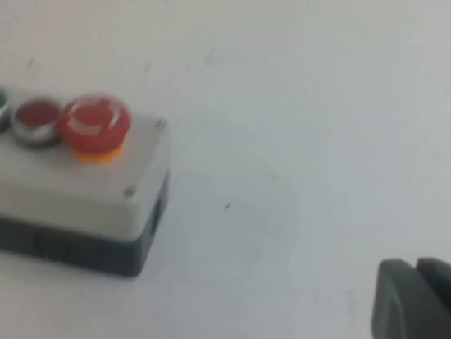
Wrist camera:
The width across the big red button works out to 3.8cm.
